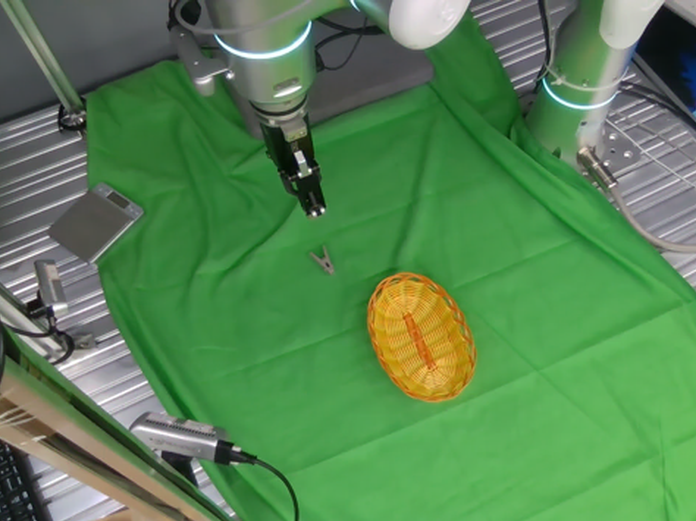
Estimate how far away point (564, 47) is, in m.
1.01
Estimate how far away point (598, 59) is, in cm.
99.0
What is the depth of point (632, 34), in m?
0.96
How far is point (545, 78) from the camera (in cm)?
109.0
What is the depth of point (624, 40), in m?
0.96
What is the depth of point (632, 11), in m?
0.90
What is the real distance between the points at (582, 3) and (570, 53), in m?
0.09
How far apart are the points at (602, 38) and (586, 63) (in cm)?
5.4
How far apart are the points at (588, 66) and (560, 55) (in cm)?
4.8
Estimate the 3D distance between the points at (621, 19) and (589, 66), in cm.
10.2
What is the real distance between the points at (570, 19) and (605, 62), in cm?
8.1
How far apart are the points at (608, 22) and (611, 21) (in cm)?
0.5
